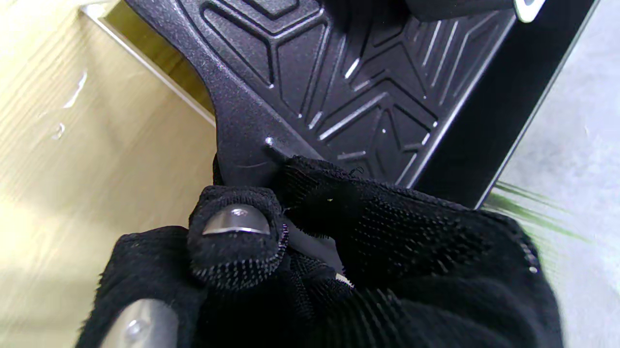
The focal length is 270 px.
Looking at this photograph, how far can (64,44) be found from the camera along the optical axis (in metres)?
0.21

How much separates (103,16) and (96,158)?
0.13 meters

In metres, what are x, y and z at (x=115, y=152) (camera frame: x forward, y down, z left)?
(0.271, -0.025, 0.191)

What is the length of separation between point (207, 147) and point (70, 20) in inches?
6.68

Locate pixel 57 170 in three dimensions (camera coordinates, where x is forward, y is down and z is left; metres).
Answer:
(0.244, -0.005, 0.227)

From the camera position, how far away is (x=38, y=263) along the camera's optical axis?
0.859ft

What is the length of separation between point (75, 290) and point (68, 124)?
19.2cm

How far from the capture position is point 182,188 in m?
0.34

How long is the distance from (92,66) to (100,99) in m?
0.03

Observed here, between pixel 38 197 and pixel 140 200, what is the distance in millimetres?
88

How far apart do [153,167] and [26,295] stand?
178 millimetres

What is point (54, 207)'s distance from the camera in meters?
0.25

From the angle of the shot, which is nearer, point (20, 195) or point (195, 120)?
point (20, 195)

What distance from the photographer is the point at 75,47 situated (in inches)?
8.64

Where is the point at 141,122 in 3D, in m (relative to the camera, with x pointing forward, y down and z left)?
(0.276, -0.057, 0.167)

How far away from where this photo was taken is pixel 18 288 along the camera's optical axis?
257 mm

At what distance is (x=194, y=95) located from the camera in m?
0.30

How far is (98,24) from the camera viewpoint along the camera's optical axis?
0.733ft

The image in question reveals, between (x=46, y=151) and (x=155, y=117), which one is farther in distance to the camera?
(x=155, y=117)

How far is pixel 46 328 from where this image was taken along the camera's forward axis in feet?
0.95

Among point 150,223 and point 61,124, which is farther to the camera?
point 150,223
